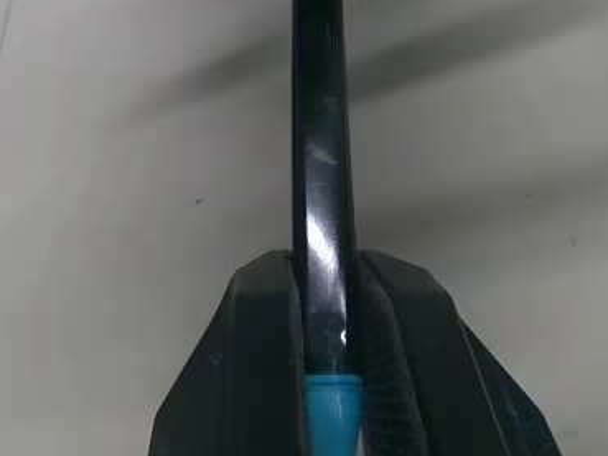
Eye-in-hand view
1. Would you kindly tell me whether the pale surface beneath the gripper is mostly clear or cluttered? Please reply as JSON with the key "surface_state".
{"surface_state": "mostly clear"}
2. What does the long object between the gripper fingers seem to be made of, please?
It seems to be made of smooth, shiny plastic.
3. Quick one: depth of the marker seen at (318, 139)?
10 cm
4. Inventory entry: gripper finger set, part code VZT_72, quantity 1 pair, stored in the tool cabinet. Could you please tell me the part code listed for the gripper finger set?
The part code listed for the gripper finger set is VZT_72.
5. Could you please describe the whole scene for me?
A wrist or gripper camera looks down on a plain, pale grey surface with a few tiny dark specks and soft shadows. Two dark gripper fingers at the bottom of the view are on either side of a long, glossy black object with a blue part at its lower end.
